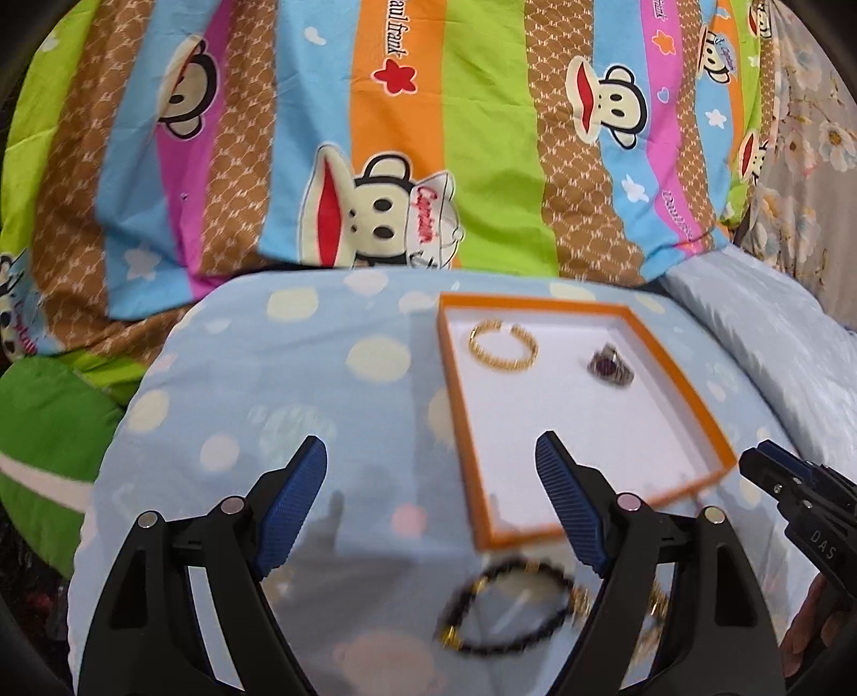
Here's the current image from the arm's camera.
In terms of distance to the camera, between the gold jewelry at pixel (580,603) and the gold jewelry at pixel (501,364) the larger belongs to the gold jewelry at pixel (501,364).
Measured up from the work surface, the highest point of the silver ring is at two centimetres.
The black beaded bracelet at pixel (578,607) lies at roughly twelve centimetres from the camera.
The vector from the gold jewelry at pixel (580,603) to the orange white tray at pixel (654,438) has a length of fifteen centimetres.
